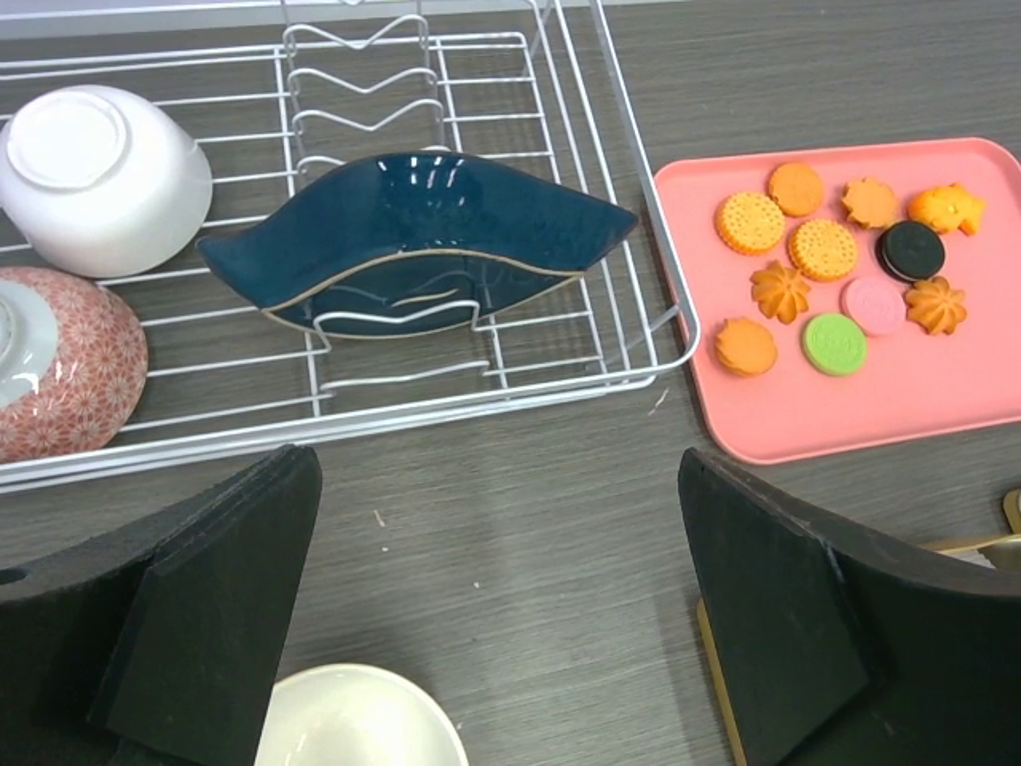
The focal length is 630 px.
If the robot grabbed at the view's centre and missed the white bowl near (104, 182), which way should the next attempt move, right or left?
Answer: Left.
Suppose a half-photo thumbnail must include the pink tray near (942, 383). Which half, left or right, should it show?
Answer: Right.
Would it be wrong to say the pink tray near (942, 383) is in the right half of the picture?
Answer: No.
